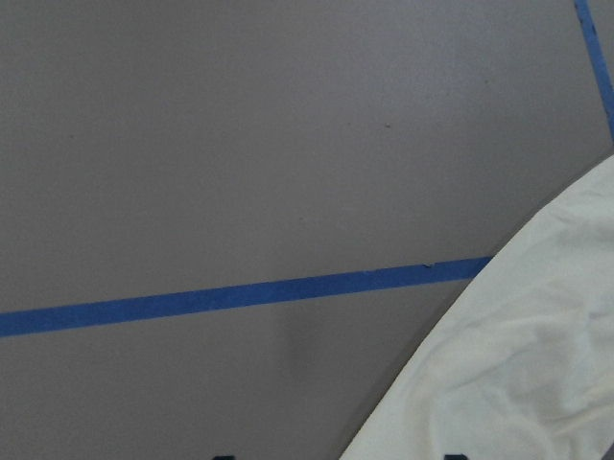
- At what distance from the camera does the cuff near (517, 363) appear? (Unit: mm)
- The camera is 217 mm from the cuff near (517, 363).
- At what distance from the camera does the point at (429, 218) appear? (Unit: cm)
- I'd estimate 23.1 cm.
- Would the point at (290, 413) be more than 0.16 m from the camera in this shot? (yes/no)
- yes
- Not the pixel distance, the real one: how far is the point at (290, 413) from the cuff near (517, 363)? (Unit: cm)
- That's roughly 11.2 cm.
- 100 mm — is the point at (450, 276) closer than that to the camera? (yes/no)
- no
